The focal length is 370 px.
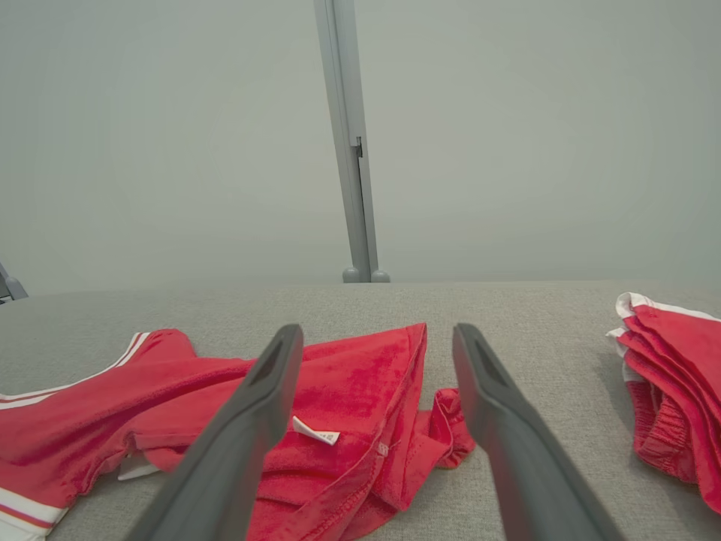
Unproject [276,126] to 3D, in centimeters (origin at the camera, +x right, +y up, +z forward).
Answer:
(-15.3, 26.1, 70.0)

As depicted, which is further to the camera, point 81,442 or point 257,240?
point 257,240

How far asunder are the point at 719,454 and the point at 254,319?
1.269 feet

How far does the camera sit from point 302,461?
194 mm

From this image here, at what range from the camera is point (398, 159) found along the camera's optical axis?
0.668 metres

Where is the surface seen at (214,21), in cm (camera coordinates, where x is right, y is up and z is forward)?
(-24.2, 41.0, 64.0)

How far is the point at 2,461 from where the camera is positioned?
0.778ft

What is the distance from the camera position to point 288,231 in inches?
31.25

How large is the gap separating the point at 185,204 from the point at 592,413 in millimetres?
810

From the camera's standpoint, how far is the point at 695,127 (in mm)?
552

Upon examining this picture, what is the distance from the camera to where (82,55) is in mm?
703

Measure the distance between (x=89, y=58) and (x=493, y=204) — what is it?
2.568 feet

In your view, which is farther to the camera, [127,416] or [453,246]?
[453,246]

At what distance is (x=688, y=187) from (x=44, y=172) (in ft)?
4.125

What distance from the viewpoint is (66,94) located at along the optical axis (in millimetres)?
741

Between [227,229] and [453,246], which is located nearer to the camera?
[453,246]

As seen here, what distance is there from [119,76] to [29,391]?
0.614 m

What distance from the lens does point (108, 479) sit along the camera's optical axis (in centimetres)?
24.0

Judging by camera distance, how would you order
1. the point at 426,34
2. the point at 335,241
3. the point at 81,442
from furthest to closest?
the point at 335,241, the point at 426,34, the point at 81,442

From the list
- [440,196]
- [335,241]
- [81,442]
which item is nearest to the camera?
[81,442]

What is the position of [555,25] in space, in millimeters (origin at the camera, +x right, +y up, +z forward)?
(277, 350, 538)

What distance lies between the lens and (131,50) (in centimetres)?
68.4

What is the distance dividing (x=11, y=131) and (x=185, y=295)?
674 millimetres
